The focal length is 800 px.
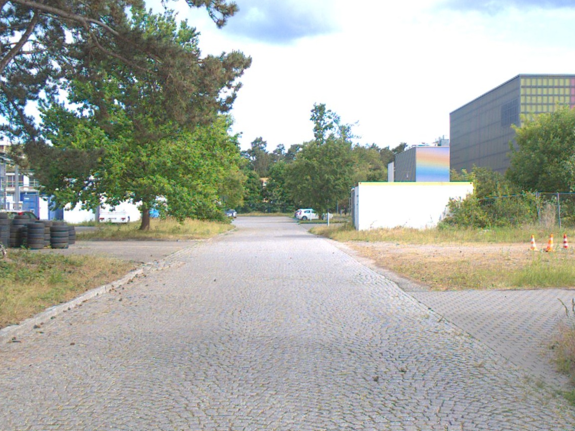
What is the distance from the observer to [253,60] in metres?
22.5

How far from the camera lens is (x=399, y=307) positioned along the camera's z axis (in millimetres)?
12644

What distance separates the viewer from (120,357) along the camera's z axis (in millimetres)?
8483

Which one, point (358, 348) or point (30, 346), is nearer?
point (358, 348)

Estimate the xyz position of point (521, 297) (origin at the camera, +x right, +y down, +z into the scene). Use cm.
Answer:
(406, 135, 1381)

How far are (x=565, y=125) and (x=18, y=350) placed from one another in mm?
38407

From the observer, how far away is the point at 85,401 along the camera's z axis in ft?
21.5

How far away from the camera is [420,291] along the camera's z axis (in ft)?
49.7

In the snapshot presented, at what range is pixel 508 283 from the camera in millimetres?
16249

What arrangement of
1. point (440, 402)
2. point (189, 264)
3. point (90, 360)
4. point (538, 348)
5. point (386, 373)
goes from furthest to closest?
point (189, 264), point (538, 348), point (90, 360), point (386, 373), point (440, 402)

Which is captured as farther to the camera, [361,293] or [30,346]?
[361,293]

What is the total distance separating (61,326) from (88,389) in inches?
181

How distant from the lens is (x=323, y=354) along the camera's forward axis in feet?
28.6

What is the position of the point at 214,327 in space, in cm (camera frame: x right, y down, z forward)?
(-94, 138, 1045)

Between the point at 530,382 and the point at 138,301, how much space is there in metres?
8.11

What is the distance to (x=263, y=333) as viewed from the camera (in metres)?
10.00

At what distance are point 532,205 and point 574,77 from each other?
61.6 feet

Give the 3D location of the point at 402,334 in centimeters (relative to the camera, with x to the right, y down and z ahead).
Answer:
(140, 139, 979)

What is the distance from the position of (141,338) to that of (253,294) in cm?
502

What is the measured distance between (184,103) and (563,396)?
15095 millimetres

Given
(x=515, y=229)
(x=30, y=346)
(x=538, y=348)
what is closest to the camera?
(x=538, y=348)

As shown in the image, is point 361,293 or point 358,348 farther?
point 361,293

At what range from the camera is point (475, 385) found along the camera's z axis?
23.3 feet
